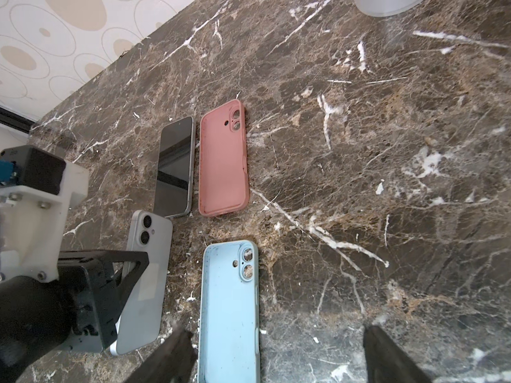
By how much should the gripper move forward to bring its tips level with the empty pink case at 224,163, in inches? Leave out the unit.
9.7
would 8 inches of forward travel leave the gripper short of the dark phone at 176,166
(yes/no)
Yes
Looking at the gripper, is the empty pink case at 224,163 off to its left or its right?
left
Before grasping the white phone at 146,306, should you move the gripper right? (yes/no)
No
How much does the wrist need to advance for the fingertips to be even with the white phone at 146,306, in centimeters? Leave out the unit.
13.8
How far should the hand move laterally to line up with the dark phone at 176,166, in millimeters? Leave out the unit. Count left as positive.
+152
